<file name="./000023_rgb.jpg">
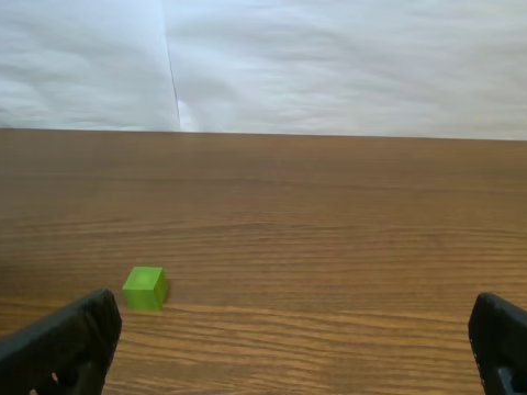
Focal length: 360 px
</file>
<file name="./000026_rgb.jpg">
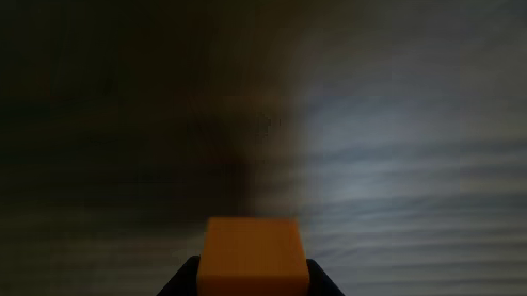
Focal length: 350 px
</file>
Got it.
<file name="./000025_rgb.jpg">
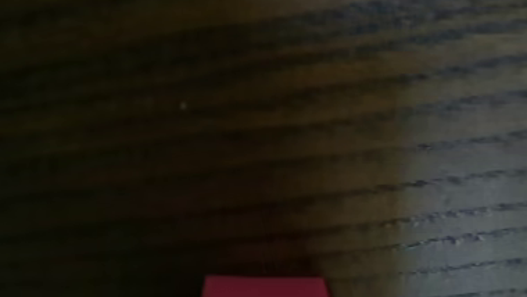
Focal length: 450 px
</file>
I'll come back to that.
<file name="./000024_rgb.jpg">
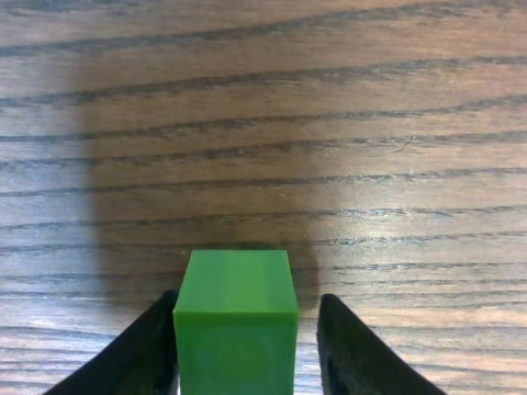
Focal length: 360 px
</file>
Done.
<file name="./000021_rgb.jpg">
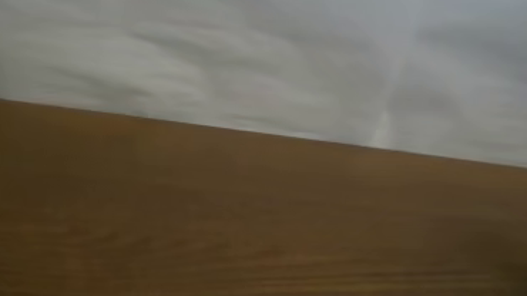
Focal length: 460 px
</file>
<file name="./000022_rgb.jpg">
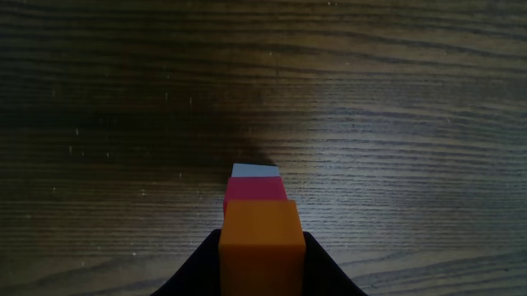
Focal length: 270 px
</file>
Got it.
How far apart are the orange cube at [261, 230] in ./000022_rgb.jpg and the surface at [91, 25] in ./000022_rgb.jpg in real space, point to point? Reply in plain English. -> The estimated distance from the surface at [91, 25] in ./000022_rgb.jpg to the orange cube at [261, 230] in ./000022_rgb.jpg is 0.133 metres.
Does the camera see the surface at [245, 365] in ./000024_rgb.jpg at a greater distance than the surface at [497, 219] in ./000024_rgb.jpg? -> no
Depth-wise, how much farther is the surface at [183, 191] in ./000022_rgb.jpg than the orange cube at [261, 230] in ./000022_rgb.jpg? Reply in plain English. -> From the viewpoint, the surface at [183, 191] in ./000022_rgb.jpg is farther than the orange cube at [261, 230] in ./000022_rgb.jpg by approximately 0.075 metres.
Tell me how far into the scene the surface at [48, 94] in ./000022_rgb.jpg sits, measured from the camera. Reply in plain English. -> The surface at [48, 94] in ./000022_rgb.jpg lies at roughly 0.141 metres from the camera.
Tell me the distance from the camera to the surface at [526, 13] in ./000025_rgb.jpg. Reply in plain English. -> Looking through the camera, the surface at [526, 13] in ./000025_rgb.jpg is about 0.090 metres away.
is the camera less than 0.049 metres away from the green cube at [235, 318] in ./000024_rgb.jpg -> no
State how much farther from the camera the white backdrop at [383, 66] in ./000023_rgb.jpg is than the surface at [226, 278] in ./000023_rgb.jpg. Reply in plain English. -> Behind the surface at [226, 278] in ./000023_rgb.jpg, at a greater camera distance, sits the white backdrop at [383, 66] in ./000023_rgb.jpg, by 0.213 metres.
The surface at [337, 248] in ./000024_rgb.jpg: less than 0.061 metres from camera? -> no
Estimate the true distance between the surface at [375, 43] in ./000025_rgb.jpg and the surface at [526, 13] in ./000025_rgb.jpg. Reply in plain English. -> The 3D distance between the surface at [375, 43] in ./000025_rgb.jpg and the surface at [526, 13] in ./000025_rgb.jpg comes to 0.030 metres.
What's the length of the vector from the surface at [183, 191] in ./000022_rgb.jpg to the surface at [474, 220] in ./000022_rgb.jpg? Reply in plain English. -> The distance of the surface at [183, 191] in ./000022_rgb.jpg from the surface at [474, 220] in ./000022_rgb.jpg is about 0.185 metres.
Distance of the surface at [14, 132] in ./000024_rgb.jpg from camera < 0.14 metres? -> yes
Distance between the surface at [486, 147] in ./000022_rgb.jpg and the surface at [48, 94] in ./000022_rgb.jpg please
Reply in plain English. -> The surface at [48, 94] in ./000022_rgb.jpg lies at a distance from the surface at [486, 147] in ./000022_rgb.jpg of about 0.251 metres.
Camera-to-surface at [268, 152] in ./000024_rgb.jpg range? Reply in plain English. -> The camera depth at the surface at [268, 152] in ./000024_rgb.jpg is 0.093 metres.
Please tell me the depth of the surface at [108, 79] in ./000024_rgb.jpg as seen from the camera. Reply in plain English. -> By my estimate, the surface at [108, 79] in ./000024_rgb.jpg is 0.085 metres from the camera.
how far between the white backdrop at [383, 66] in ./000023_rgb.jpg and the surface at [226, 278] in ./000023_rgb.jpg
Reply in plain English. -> The distance of the white backdrop at [383, 66] in ./000023_rgb.jpg from the surface at [226, 278] in ./000023_rgb.jpg is about 0.423 metres.
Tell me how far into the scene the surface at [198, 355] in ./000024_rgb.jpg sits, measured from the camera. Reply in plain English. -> The surface at [198, 355] in ./000024_rgb.jpg lies at roughly 0.077 metres from the camera.
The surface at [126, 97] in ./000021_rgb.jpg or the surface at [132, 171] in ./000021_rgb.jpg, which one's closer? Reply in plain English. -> For the surface at [132, 171] in ./000021_rgb.jpg versus the surface at [126, 97] in ./000021_rgb.jpg, closer to the camera is the surface at [132, 171] in ./000021_rgb.jpg.
